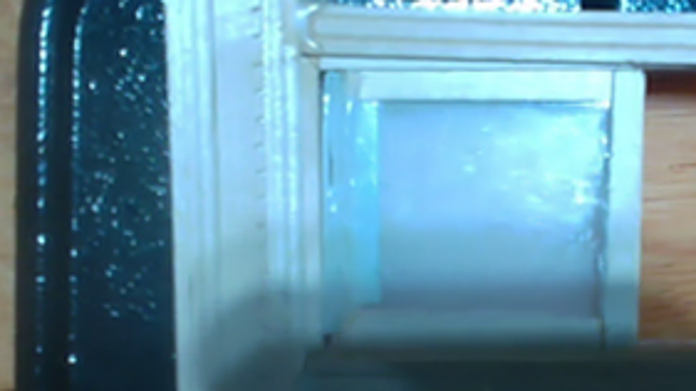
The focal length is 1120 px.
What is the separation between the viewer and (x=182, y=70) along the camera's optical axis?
0.193 m

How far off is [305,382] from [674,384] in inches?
2.62

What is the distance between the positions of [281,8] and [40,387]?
0.279 ft

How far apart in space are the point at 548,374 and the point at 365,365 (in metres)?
0.033

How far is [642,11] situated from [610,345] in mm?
62

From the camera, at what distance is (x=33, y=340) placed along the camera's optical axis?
216mm

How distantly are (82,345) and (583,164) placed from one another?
100 mm

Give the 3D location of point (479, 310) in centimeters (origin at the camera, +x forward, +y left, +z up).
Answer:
(20.8, -2.5, -2.2)

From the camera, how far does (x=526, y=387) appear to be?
0.199 m

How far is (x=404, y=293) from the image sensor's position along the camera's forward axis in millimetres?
209

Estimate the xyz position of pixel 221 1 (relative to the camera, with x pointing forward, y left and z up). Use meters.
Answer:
(0.195, 0.021, 0.033)

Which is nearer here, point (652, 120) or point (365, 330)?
point (365, 330)

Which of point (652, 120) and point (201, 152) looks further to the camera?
point (652, 120)

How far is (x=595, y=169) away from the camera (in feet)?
0.671

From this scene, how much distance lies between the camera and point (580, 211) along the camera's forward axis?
205 mm

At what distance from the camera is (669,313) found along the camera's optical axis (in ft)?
0.754

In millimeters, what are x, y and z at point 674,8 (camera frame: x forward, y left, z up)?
(205, -60, 34)

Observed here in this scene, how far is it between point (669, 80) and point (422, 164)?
0.059 metres

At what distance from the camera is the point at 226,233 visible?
19.6 centimetres

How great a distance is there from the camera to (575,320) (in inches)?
8.09

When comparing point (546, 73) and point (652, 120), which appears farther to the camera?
point (652, 120)
